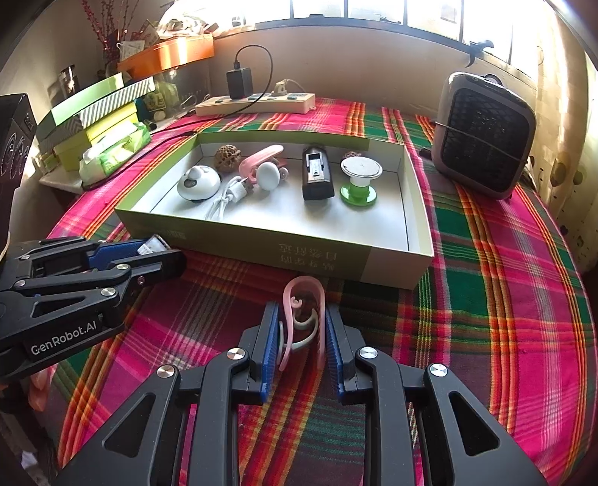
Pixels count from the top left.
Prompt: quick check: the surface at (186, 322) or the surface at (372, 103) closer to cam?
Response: the surface at (186, 322)

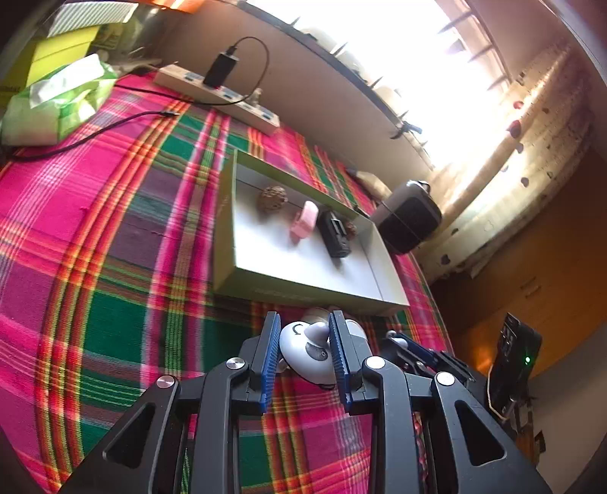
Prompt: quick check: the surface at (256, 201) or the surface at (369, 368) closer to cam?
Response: the surface at (369, 368)

